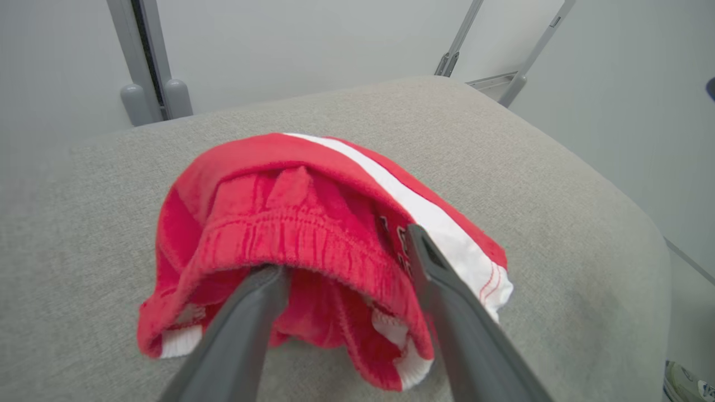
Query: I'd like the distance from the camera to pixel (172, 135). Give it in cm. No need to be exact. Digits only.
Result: 25
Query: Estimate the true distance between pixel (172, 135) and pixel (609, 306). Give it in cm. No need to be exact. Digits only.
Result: 43
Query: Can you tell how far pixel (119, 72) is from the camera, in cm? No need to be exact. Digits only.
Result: 43
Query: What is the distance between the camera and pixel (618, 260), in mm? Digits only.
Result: 281
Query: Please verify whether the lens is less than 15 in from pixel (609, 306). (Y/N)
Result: Y
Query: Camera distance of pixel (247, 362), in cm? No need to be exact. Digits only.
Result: 6
